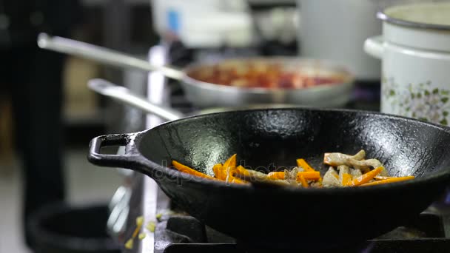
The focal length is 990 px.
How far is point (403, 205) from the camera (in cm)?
101.1
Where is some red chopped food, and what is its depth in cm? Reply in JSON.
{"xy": [262, 76], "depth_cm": 169.1}
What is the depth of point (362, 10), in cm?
167.2
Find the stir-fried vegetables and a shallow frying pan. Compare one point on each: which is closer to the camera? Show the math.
Stir-fried vegetables: at (305, 172), depth ~ 112.1 cm
Shallow frying pan: at (226, 91), depth ~ 150.3 cm
Depths: 112.1 < 150.3
Answer: stir-fried vegetables
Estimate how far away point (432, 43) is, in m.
1.232
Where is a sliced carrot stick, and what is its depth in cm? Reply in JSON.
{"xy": [388, 180], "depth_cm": 108.5}
